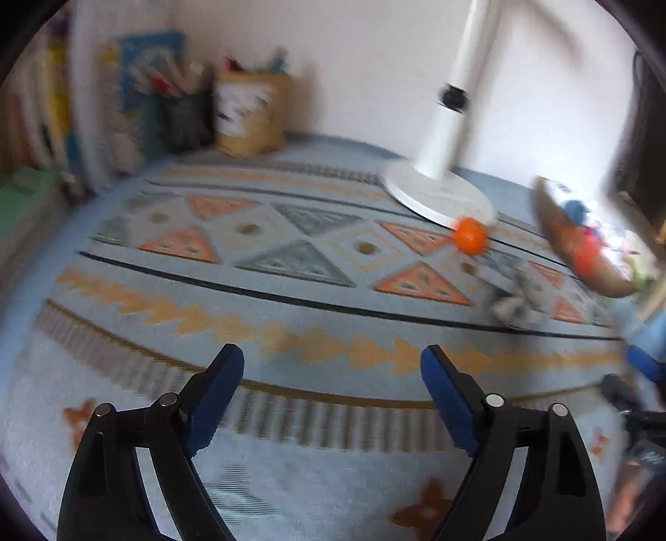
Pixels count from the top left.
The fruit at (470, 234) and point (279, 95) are 26.6 cm apart.
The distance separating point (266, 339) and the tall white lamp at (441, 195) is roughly 24.4 cm.
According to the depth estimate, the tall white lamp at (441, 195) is 26.4 cm from the camera.
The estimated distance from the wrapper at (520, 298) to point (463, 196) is 15.6 cm.
